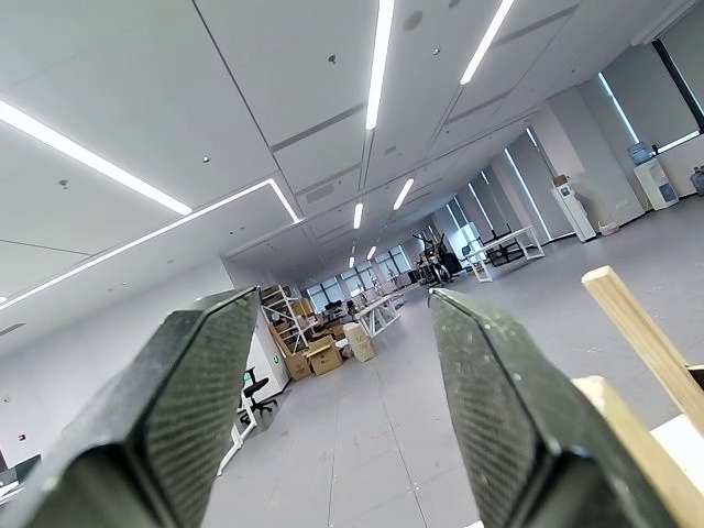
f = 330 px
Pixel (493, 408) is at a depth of six centimetres.
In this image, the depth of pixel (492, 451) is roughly six centimetres.
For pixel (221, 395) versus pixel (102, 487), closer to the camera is pixel (102, 487).
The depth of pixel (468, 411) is seven centimetres.
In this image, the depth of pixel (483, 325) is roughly seven centimetres.
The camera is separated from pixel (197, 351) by seven centimetres.
